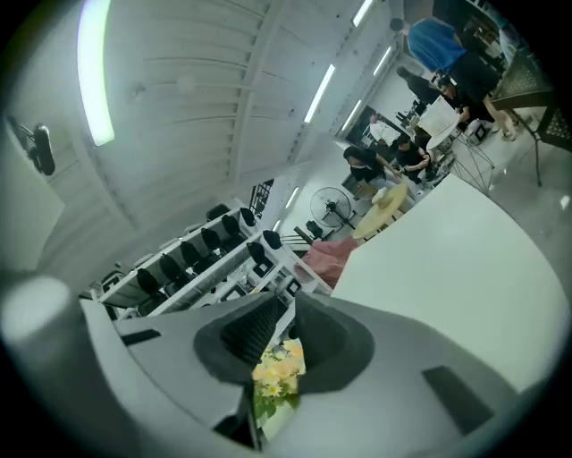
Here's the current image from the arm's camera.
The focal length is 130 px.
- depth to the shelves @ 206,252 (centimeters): 129
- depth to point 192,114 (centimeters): 116
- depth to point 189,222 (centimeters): 213
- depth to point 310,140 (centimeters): 351
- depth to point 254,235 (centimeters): 150
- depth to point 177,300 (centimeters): 91
